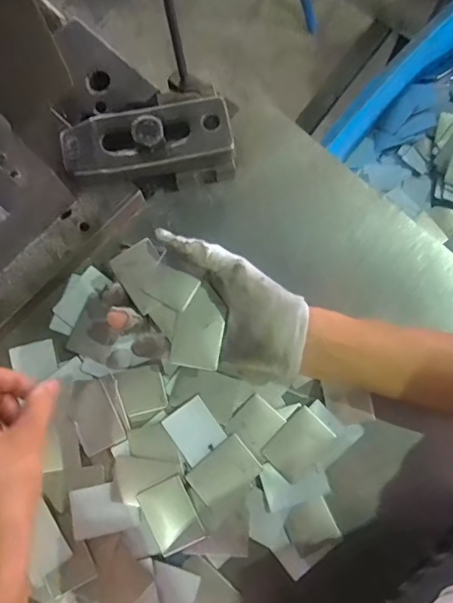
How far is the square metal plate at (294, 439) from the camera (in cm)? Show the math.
Opposite edges: (275, 469), (322, 422)
True size ≈ 5.0 cm
Size in the image = √((322 - 275)² + (469 - 422)²) = 66 px
Focal length ≈ 480 px
Depth = focal length × true size / size in the image = 480 × 5.0 / 66 = 36.4 cm
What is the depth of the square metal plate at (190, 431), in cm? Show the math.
Opposite edges: (177, 408), (209, 454)
True size ≈ 4.1 cm
Size in the image = √((209 - 177)² + (454 - 408)²) = 56 px
Depth = focal length × true size / size in the image = 480 × 4.1 / 56 = 35.1 cm
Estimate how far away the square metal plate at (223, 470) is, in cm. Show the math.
Opposite edges: (198, 496), (250, 451)
True size ≈ 5.1 cm
Size in the image = √((250 - 198)² + (496 - 451)²) = 69 px
Depth = focal length × true size / size in the image = 480 × 5.1 / 69 = 35.5 cm
